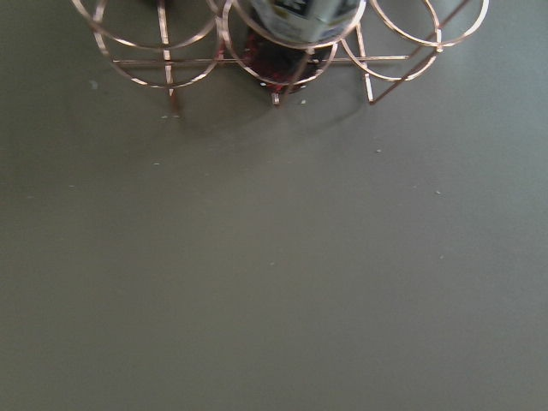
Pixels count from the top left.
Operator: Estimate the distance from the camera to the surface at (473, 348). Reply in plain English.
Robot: The camera is separated from the surface at (473, 348) by 37.4 centimeters.
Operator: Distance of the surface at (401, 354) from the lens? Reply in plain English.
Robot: The distance from the camera to the surface at (401, 354) is 36.2 centimeters.
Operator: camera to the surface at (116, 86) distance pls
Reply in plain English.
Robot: The surface at (116, 86) lies at roughly 33.5 centimeters from the camera.
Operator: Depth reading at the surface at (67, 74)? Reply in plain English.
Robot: The camera is separated from the surface at (67, 74) by 32.8 centimeters.
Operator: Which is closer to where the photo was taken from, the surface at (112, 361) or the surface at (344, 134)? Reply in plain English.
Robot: Between the surface at (112, 361) and the surface at (344, 134), the one more in the foreground is the surface at (112, 361).
